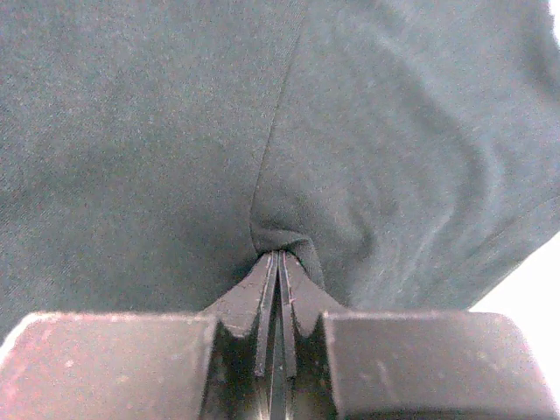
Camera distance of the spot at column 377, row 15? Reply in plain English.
Somewhere near 6.0 inches.
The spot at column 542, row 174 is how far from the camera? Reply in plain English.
The depth is 7.7 inches.
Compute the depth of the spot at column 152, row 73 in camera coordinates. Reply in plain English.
Somewhere near 4.9 inches.
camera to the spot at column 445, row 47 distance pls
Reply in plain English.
6.7 inches or so.
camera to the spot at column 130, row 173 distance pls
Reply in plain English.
It's 5.0 inches away.
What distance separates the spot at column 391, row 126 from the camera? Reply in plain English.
Looks like 6.4 inches.
